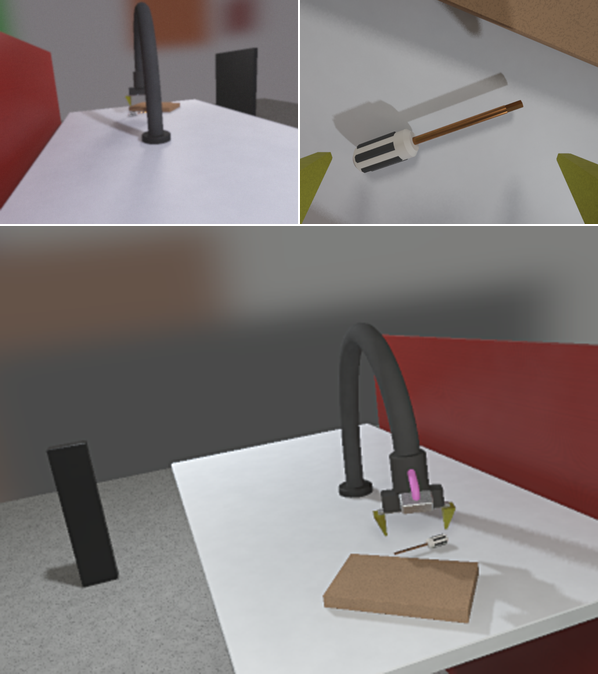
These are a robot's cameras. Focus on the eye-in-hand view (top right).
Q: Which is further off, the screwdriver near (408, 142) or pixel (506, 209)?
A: The more distant is pixel (506, 209).
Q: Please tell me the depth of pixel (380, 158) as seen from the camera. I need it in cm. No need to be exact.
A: Roughly 13 centimeters.
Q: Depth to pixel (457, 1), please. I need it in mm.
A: Somewhere near 85 millimeters.
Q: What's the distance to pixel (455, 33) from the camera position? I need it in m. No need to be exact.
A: That's 0.11 meters.
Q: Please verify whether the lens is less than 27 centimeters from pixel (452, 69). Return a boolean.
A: True
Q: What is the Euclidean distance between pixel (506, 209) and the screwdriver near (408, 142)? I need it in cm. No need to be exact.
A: They're about 11 centimeters apart.
